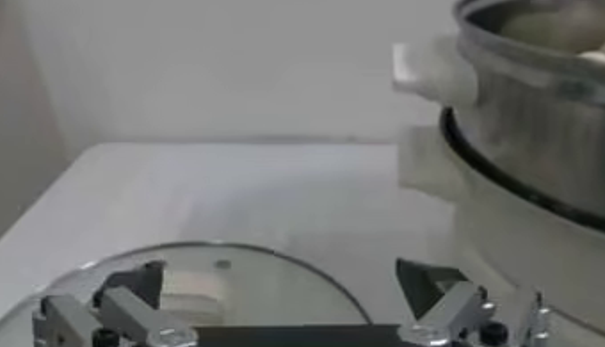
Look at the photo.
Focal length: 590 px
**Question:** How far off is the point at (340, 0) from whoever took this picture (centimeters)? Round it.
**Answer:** The point at (340, 0) sits about 66 cm away.

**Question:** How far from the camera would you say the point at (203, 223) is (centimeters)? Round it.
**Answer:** Maybe 56 cm.

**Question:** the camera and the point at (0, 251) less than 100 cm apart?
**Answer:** Yes

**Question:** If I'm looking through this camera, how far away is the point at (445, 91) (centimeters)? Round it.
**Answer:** About 32 cm from the camera.

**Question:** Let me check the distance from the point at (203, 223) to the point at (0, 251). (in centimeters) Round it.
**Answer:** That's roughly 19 cm.

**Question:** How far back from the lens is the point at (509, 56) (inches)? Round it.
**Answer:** Roughly 11 in.

